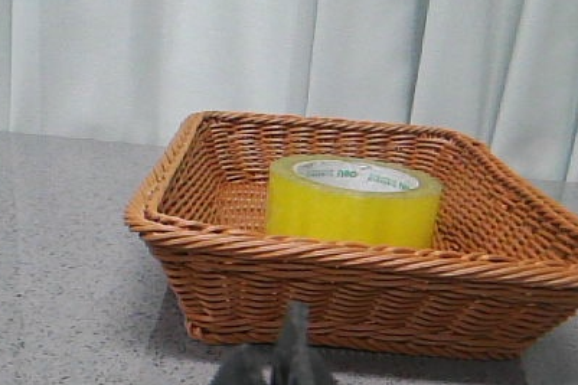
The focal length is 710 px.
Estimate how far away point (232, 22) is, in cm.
74.1
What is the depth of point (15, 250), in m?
0.454
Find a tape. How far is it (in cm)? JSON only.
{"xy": [325, 196], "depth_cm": 41.0}
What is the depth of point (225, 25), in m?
0.742
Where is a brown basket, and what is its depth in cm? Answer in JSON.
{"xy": [513, 266], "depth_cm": 31.4}
